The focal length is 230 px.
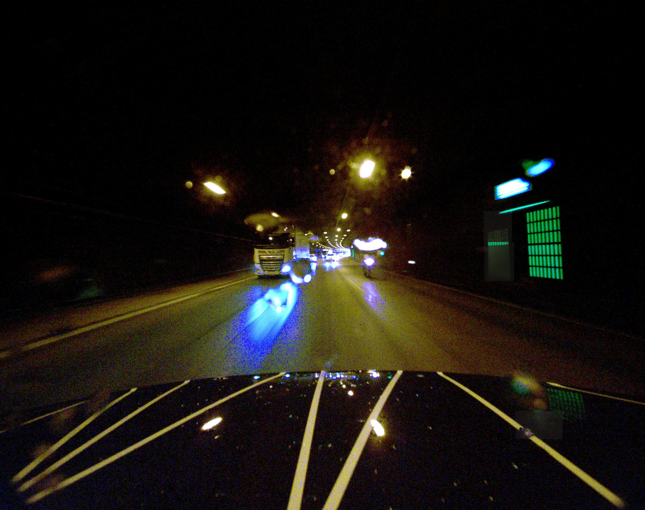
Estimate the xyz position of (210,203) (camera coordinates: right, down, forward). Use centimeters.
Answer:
(-658, -313, 1313)

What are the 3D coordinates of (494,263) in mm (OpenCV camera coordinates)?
(6852, 245, 9118)

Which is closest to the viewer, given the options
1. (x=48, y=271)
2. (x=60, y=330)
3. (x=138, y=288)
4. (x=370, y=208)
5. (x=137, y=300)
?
(x=60, y=330)

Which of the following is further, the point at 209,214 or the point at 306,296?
the point at 209,214

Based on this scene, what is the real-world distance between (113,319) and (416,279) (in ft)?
43.1

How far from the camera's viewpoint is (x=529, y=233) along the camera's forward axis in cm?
808

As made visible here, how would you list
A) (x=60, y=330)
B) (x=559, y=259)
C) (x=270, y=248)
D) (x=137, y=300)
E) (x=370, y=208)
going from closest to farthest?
(x=60, y=330) < (x=559, y=259) < (x=137, y=300) < (x=270, y=248) < (x=370, y=208)

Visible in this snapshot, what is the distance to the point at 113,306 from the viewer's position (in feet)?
27.2

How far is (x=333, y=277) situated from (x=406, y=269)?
6.27m

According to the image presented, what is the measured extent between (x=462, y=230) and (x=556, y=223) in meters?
4.44

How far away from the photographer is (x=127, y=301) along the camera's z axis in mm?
9295

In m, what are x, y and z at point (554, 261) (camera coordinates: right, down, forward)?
(6.82, 0.13, 6.70)

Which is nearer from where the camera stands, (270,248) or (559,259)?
(559,259)

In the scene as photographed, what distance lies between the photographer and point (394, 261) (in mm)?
22676

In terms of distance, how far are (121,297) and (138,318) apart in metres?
4.61

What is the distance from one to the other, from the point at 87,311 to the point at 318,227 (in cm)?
2308

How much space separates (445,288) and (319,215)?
41.9ft

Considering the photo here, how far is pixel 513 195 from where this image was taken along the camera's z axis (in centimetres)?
757

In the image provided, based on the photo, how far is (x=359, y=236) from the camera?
47.0 m

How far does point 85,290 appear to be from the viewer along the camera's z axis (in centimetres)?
876

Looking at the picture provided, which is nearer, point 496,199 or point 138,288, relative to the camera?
point 496,199

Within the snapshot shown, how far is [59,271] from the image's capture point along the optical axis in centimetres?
797

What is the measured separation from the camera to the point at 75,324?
605 cm
